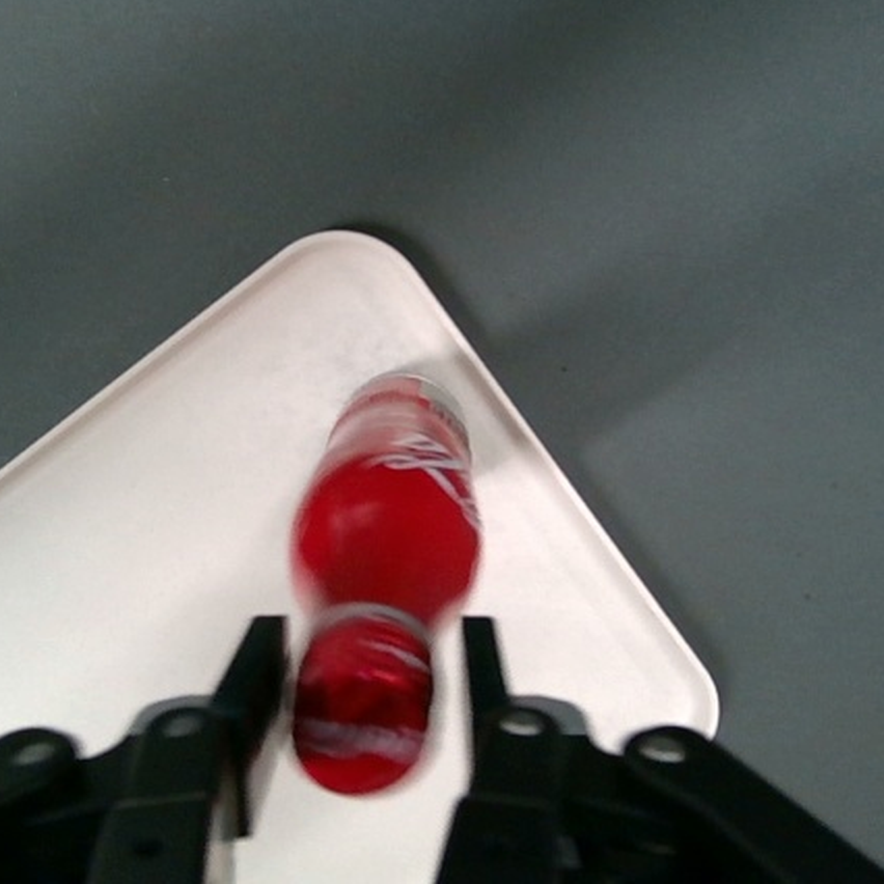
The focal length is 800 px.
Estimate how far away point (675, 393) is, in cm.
30.7
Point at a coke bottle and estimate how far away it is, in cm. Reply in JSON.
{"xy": [387, 532], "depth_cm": 18.6}
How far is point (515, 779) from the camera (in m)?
0.09
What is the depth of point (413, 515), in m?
0.19
